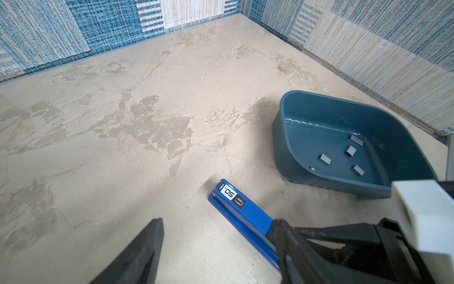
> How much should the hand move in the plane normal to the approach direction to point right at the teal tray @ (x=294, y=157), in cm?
Move the gripper 11.1 centimetres to the right and 3.7 centimetres down.
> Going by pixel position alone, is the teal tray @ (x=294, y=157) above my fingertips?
Yes.
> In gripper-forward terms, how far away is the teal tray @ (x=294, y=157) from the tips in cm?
That'd be 12.5 centimetres.
